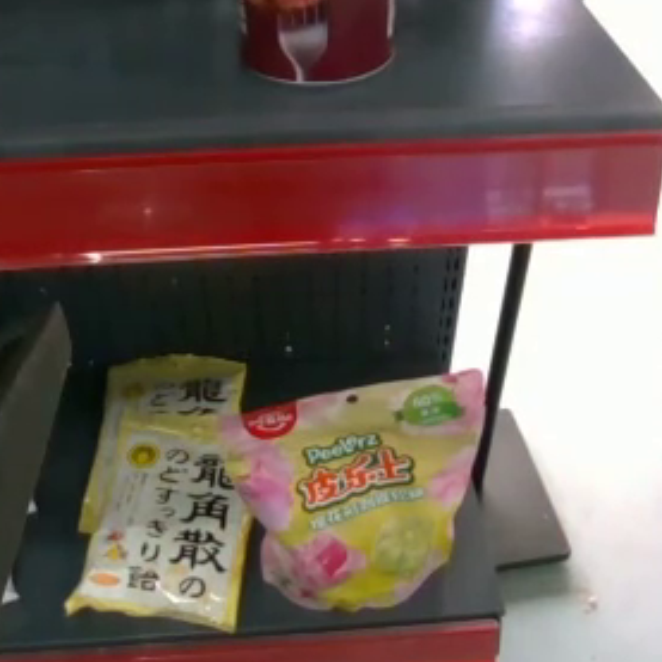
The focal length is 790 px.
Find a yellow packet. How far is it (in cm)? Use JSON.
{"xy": [168, 541], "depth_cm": 63.6}
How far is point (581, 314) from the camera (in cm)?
168.7
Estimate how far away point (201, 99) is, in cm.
31.6
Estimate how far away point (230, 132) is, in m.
0.297
